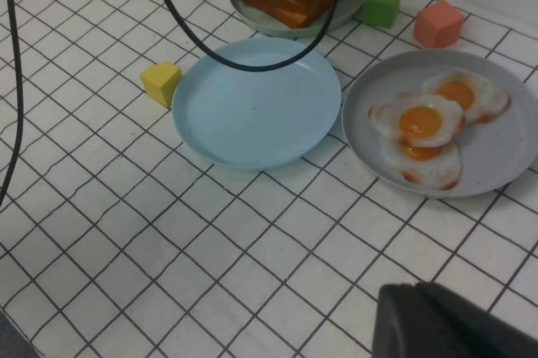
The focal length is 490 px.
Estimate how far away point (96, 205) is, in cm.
52.7
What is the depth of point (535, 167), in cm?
46.6
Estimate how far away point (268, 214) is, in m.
0.49
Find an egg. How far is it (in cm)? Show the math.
Pixel: (468, 89)
Edges: (440, 75), (497, 115)
Apparent span = sqrt((497 - 440)^2 + (115 - 75)^2) = 70 px
Actual span ≈ 7.2 cm
Distance from the camera = focal length * actual span / apparent span = 490 * 7.2 / 70 = 50.4 cm
